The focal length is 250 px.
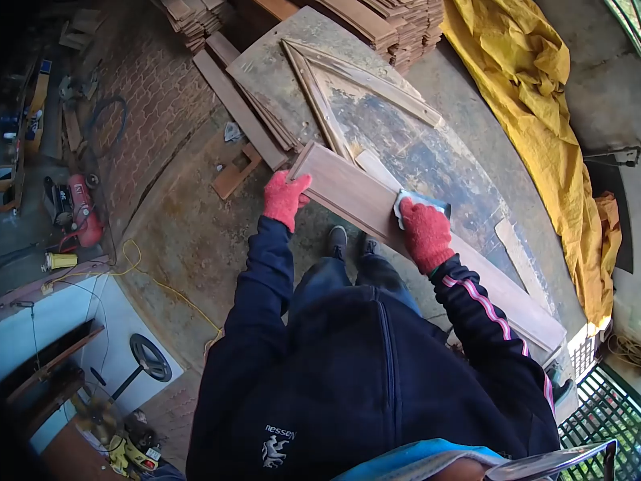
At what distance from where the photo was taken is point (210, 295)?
1.384m

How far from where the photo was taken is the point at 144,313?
1391 mm

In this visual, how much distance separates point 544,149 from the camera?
0.956m

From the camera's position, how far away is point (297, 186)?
1.446 ft

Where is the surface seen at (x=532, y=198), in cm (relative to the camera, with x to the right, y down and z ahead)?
(130.9, -26.1, 110.0)

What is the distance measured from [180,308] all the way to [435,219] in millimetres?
1622

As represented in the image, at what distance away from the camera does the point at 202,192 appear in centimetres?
126.9

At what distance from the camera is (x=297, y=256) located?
4.212ft

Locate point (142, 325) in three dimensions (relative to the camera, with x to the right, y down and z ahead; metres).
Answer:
(-1.321, 0.620, 1.378)

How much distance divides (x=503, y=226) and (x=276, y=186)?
0.525 metres

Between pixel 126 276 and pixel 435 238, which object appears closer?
pixel 435 238

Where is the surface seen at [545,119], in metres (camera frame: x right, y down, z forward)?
(1.273, -0.702, 0.834)

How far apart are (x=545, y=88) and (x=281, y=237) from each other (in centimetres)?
156.2

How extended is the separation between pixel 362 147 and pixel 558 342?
3.224 feet

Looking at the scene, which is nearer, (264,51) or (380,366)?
(380,366)

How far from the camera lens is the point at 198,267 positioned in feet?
4.400

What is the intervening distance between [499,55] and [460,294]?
136.4 cm

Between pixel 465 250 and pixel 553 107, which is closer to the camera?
pixel 465 250

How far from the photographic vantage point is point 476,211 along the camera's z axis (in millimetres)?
478

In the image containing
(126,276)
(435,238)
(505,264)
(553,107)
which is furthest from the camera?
(126,276)

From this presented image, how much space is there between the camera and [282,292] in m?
0.388

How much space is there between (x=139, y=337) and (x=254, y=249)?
1.765 m

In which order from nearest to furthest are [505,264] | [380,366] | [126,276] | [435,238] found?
1. [380,366]
2. [435,238]
3. [505,264]
4. [126,276]
